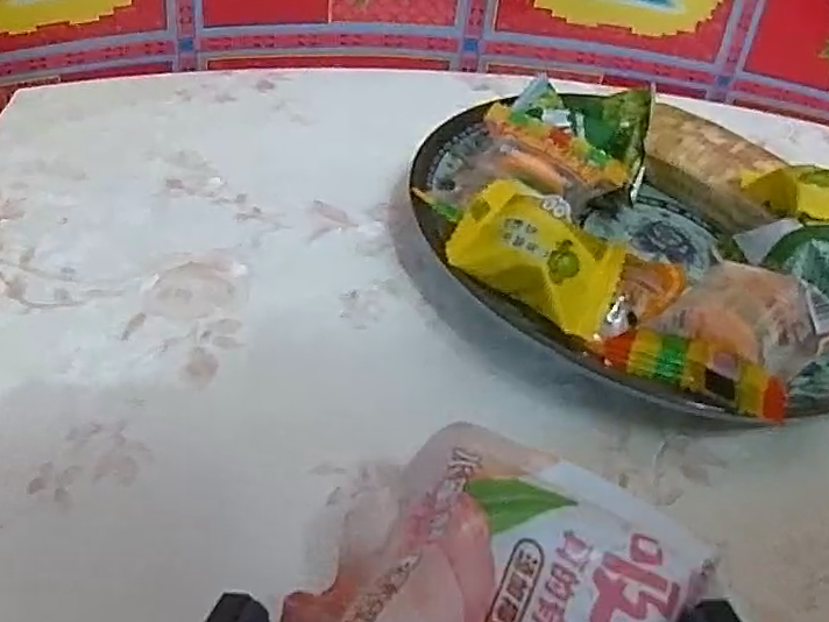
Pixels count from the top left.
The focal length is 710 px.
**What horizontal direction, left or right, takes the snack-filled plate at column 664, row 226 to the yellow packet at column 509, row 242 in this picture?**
left

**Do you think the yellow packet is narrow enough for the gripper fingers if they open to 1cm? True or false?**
false

